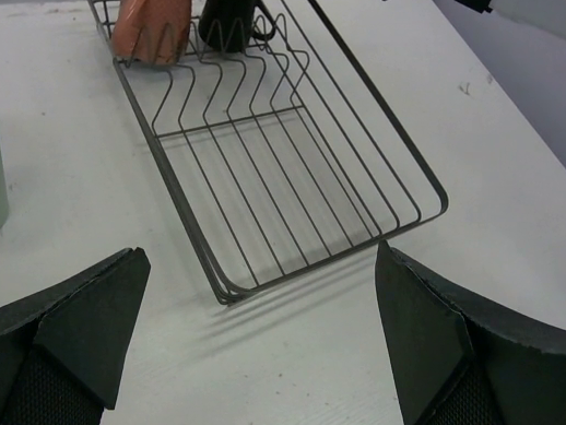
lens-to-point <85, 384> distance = 10.3 centimetres
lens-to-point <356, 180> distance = 54.5 centimetres
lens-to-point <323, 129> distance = 56.6 centimetres
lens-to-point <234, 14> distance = 51.2 centimetres
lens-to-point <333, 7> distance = 71.2 centimetres
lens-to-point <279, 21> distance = 63.9 centimetres
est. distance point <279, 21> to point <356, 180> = 28.4 centimetres
